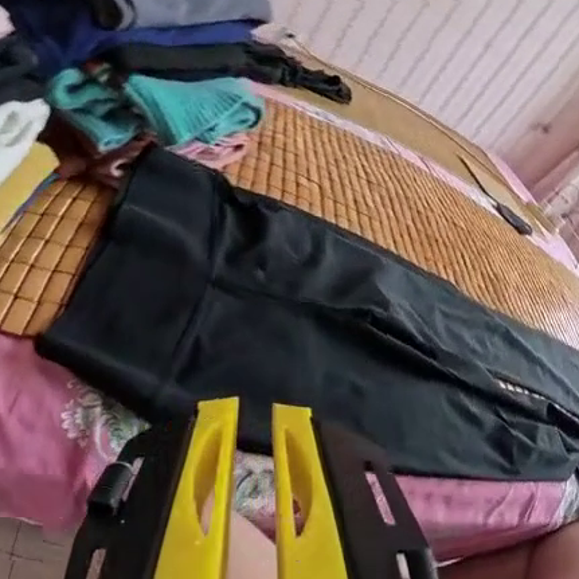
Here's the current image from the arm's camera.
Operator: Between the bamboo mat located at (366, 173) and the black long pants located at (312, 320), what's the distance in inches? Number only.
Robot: 27.3
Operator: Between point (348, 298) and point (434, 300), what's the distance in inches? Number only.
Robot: 9.8
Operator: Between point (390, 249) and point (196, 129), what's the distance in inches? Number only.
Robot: 19.5
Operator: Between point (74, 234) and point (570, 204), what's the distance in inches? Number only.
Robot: 131.5
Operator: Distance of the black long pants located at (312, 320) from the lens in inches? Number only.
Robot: 22.8
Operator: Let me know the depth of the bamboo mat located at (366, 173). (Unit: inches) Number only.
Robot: 44.0
